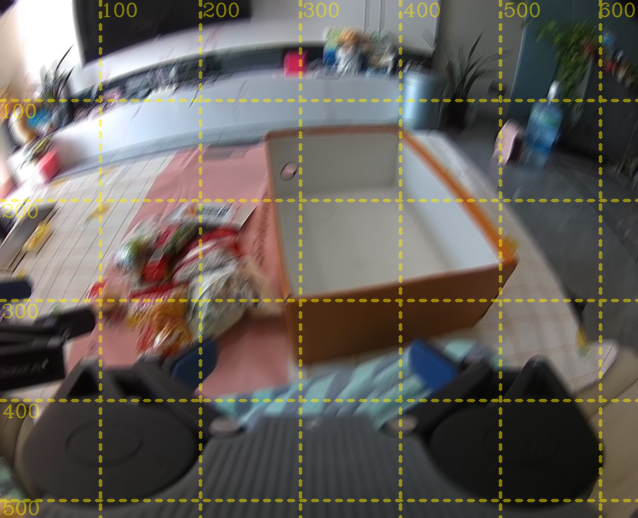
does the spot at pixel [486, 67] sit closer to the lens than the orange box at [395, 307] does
no

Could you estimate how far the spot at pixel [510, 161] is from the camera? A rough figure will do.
1.4m

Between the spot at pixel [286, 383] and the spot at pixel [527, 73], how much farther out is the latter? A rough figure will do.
1.2m

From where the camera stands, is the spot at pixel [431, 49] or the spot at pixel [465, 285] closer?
the spot at pixel [465, 285]

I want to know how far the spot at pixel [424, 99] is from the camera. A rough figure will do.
1.4m

